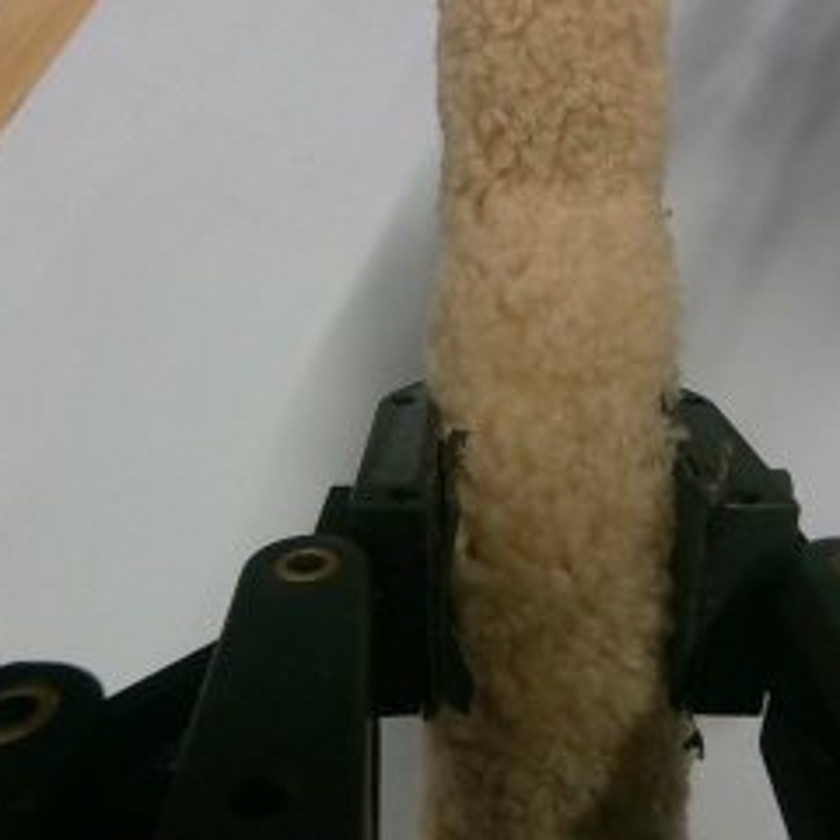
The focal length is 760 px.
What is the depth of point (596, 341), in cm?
8.8
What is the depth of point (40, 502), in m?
0.255
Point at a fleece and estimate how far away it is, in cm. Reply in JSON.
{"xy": [558, 761], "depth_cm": 8.4}
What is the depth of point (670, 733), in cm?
8.6
